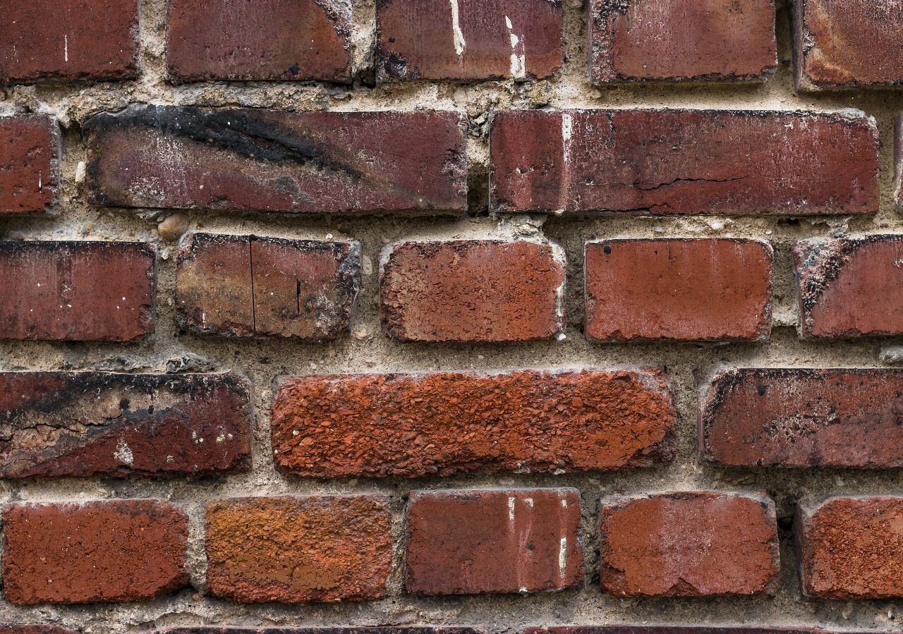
Query: From the camera, how far is the weathered brick at <473, 424> (mm)?
Result: 625 mm
Query: Please give distance of the weathered brick at <473, 424> from the point at <191, 223>. (in mm)
Result: 213 mm
Query: Tell me the distance from the camera to the point at <191, 223>. (in mm)
Result: 635 mm
Query: how far away is the point at <336, 295> from the camera in this shot
(in mm)
Result: 626 mm
